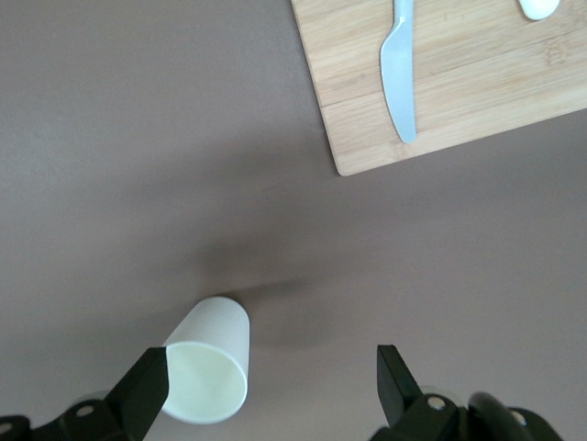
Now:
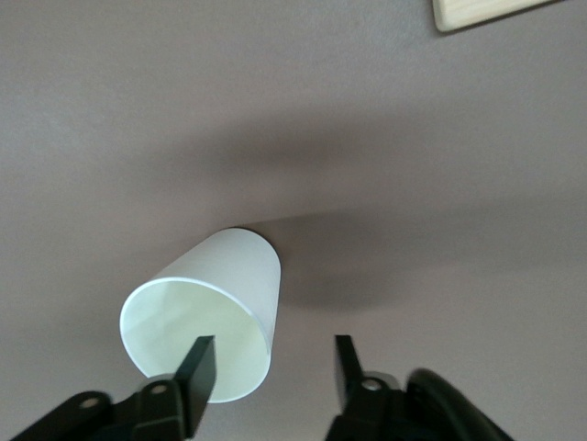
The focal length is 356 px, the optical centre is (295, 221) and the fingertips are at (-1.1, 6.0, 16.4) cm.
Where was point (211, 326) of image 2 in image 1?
[203, 371]
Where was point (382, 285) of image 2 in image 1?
[321, 328]
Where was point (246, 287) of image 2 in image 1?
[229, 342]
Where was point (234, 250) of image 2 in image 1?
[217, 315]
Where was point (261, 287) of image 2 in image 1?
[239, 340]
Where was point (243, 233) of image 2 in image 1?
[221, 301]
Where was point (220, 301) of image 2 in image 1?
[212, 354]
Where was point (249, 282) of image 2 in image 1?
[230, 338]
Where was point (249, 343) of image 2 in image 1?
[231, 378]
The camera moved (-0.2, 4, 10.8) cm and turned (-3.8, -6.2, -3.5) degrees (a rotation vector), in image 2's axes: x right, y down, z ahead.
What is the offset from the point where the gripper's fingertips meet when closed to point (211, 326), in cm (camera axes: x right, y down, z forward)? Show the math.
Same point in image 1: (203, 371)
Lens distortion: small
Corrected for the turn = (203, 371) rotated by (3.8, 6.2, 3.5) degrees = (237, 336)
Parallax in x = 237 - 211 = 26 px
Pixels from centre = 237 - 295 = -58 px
Depth = (focal length * move right - pixels from centre * move ahead) / parallax = (356 * (-0.2) - (-58) * 10.8) / 26 = (-71.2 - (-626.4)) / 26 = 555.2 / 26 = 21.4 cm
Right of the camera = (x - centre x) * depth / focal length = (211 - 295) * 21.4 / 356 = -5.0 cm
Down from the camera = (y - centre y) * depth / focal length = (326 - 221) * 21.4 / 356 = 6.3 cm
From the fingertips = (right, down, depth) - fingertips = (-5.0, 6.3, 21.4) - (-1.1, 6.0, 16.4) = (-3.9, 0.3, 5.0) cm
Between the fingers? no
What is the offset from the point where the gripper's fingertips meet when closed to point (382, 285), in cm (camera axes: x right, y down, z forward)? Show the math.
Same point in image 1: (321, 328)
Lens distortion: small
Corrected for the turn = (321, 328) rotated by (3.8, 6.2, 3.5) degrees = (353, 306)
Parallax in x = 353 - 382 = -29 px
Pixels from centre = 353 - 295 = 58 px
Depth = (focal length * move right - pixels from centre * move ahead) / parallax = (356 * (-0.2) - 58 * 10.8) / (-29) = (-71.2 - 626.4) / (-29) = -697.6 / (-29) = 24.1 cm
Right of the camera = (x - centre x) * depth / focal length = (382 - 295) * 24.1 / 356 = 5.9 cm
Down from the camera = (y - centre y) * depth / focal length = (285 - 221) * 24.1 / 356 = 4.3 cm
From the fingertips = (right, down, depth) - fingertips = (5.9, 4.3, 24.1) - (-1.1, 6.0, 16.4) = (7.0, -1.7, 7.7) cm
Between the fingers? no
